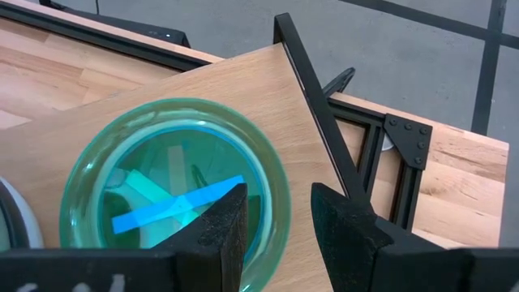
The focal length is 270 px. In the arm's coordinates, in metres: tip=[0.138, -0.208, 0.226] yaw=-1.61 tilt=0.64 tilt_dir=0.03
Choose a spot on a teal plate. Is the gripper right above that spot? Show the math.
Teal plate: at (181, 147)
Going straight down, the gripper lands at: (279, 206)
Gap right in the image ≈ -0.075 m
Gap up in the image ≈ 0.044 m
Image right, in the arm's axes = (cos(yaw), sin(yaw)) = (cos(-1.61), sin(-1.61)) = (-0.039, -0.999)
Image up, in the arm's axes = (-sin(yaw), cos(yaw)) = (0.999, -0.039)
Move = gap right × image right + gap up × image up = -0.075 × (-0.039, -0.999) + 0.044 × (0.999, -0.039) = (0.047, 0.073) m
Goal = tip + move = (0.138, -0.208) + (0.047, 0.073) = (0.185, -0.135) m
Distance to move = √(0.047² + 0.073²) = 0.087 m
Lined up (within 0.02 m)? 0.087 ≥ 0.02, so no
